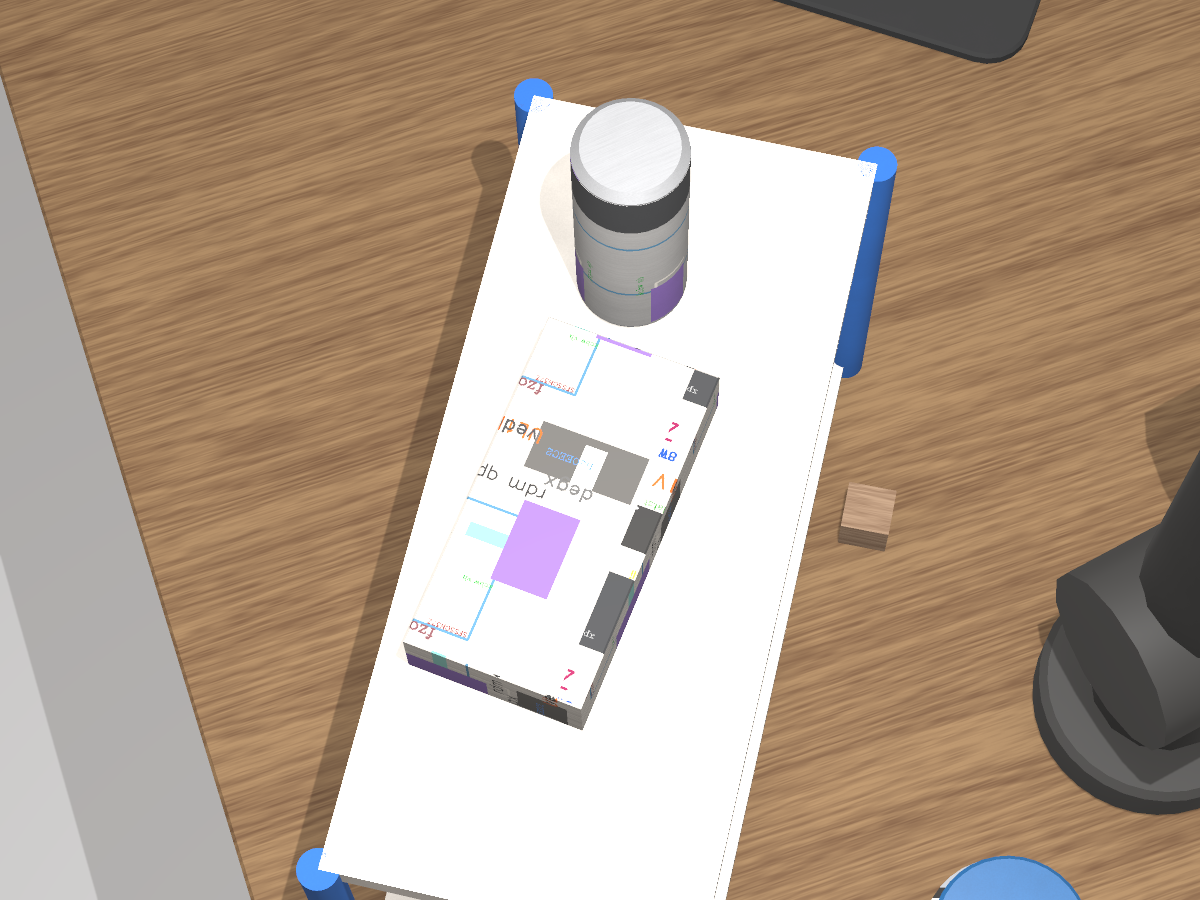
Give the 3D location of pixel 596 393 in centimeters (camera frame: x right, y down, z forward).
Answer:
(-0.2, -2.6, 127.2)

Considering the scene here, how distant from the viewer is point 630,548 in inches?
48.95

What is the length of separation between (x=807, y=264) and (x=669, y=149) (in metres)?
0.150

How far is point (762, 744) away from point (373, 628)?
22.2 cm

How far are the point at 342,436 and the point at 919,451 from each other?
32.5 cm

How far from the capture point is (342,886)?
124.1 cm

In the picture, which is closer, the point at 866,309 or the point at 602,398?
the point at 602,398

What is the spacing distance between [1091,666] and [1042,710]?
0.092m

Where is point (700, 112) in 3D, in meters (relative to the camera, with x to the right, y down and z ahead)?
(0.059, -0.200, 1.637)

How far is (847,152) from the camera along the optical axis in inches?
63.99

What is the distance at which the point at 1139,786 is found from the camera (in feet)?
4.731

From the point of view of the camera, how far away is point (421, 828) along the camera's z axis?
1231 mm

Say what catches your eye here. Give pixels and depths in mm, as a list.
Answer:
- box (563, 523): 1248 mm

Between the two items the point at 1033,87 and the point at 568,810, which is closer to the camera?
the point at 568,810

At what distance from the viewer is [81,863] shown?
236.5 cm

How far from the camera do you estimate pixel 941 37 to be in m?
1.642

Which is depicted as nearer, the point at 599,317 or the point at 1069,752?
the point at 599,317

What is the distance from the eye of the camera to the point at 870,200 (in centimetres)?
136.9
